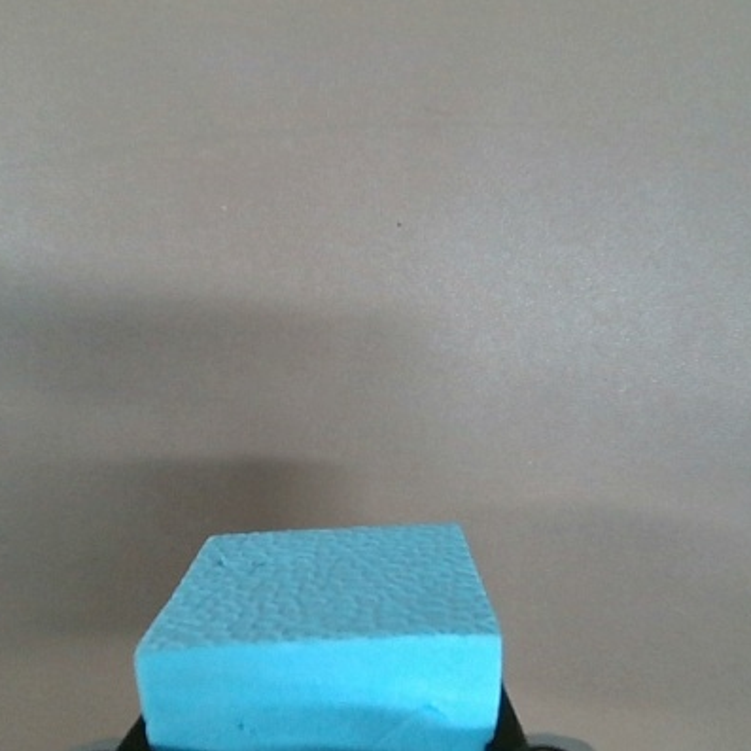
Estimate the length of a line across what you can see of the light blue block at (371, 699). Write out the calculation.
True span: about 5.6 cm
Opposite edges: (142, 699), (498, 699)
Apparent span = 498 - 142 = 356 px
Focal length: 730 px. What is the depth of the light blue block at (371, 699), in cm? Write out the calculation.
Depth = focal length * true span / apparent span = 730 * 5.6 / 356 = 11.5 cm
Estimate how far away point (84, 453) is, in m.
0.260
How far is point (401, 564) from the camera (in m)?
0.143
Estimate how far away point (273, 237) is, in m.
0.252
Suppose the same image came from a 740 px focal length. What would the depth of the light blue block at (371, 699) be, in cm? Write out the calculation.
Depth = focal length * true span / apparent span = 740 * 5.6 / 356 = 11.6 cm
